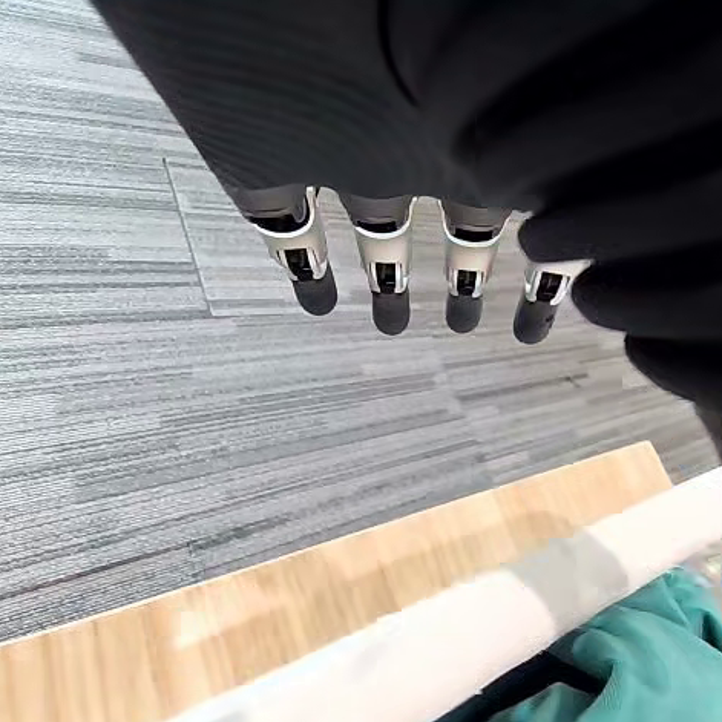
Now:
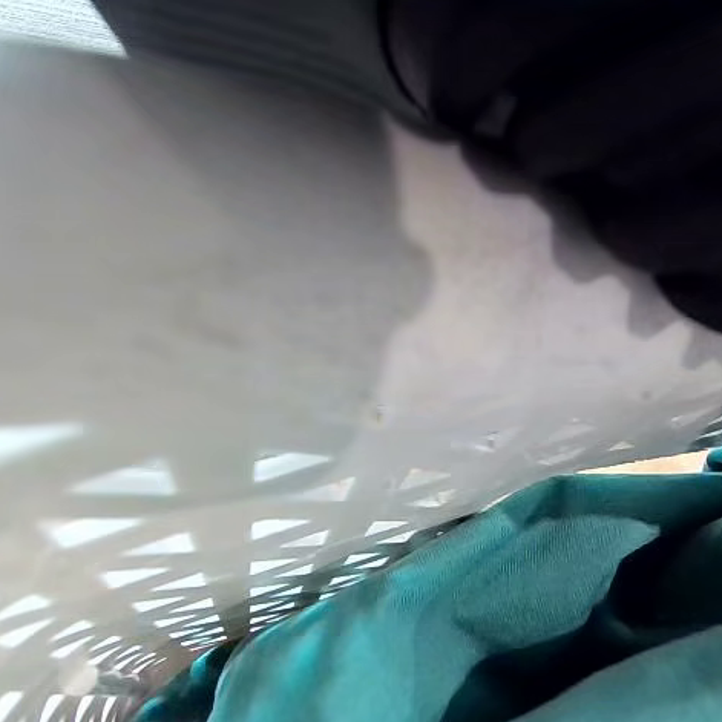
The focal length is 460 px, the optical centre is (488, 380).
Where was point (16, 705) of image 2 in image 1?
out of view
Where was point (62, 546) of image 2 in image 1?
out of view
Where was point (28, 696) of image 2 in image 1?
out of view
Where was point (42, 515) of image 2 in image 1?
out of view
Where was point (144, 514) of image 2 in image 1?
out of view
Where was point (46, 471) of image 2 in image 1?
out of view
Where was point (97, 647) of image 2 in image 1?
out of view
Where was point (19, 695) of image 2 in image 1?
out of view
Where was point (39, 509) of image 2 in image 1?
out of view
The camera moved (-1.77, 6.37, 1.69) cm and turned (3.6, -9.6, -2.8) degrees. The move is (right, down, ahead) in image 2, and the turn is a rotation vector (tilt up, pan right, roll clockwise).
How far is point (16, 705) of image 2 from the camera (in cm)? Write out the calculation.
Match in image 1: out of view, so can't triangulate
Depth by eye ≈ 11.2 cm
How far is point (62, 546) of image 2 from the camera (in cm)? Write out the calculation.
Match in image 1: out of view, so can't triangulate
Depth by eye ≈ 7.7 cm
